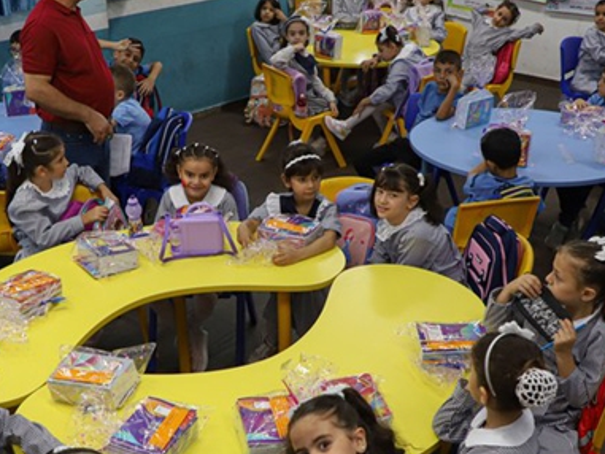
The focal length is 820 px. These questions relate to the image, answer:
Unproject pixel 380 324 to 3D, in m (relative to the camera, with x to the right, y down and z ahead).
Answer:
(0.28, 0.36, 3.00)

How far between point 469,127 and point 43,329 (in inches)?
122

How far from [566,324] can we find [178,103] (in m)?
5.86

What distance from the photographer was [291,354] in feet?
9.19

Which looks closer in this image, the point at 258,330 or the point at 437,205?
the point at 437,205

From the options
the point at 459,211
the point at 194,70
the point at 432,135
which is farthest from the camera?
the point at 194,70

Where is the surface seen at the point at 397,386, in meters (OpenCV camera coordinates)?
(0.31, 0.52, 2.65)

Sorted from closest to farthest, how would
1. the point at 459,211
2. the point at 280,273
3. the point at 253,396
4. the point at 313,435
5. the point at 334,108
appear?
1. the point at 313,435
2. the point at 253,396
3. the point at 280,273
4. the point at 459,211
5. the point at 334,108

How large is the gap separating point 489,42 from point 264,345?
3936 mm

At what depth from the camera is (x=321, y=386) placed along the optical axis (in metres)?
2.55

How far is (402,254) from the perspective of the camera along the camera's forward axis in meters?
3.57

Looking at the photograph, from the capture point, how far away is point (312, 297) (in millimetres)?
3866

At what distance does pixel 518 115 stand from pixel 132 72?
2.75 m

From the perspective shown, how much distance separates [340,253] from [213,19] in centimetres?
504

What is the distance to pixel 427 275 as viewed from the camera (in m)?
3.37

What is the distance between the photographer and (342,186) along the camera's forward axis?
165 inches

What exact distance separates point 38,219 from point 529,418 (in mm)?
2443

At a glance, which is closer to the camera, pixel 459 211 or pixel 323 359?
pixel 323 359

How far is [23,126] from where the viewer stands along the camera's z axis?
204 inches

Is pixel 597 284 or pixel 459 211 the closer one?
pixel 597 284

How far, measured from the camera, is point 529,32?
6.92 metres

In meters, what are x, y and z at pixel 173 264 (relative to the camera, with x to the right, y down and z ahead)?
(-0.54, 0.16, 3.43)

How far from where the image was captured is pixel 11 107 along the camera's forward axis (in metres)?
5.33
